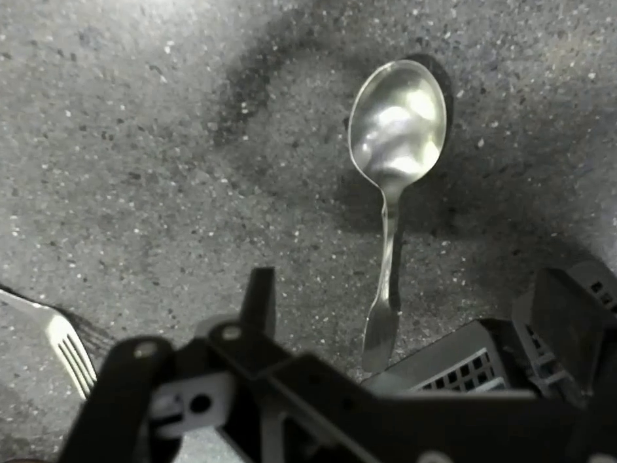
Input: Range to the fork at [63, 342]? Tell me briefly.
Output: The depth at the fork at [63, 342] is 264 mm.
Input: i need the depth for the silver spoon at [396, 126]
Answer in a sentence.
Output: From the viewpoint of this photo, the silver spoon at [396, 126] is 194 mm away.
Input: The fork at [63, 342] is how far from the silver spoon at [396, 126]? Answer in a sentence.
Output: The fork at [63, 342] lies at a distance from the silver spoon at [396, 126] of about 211 mm.
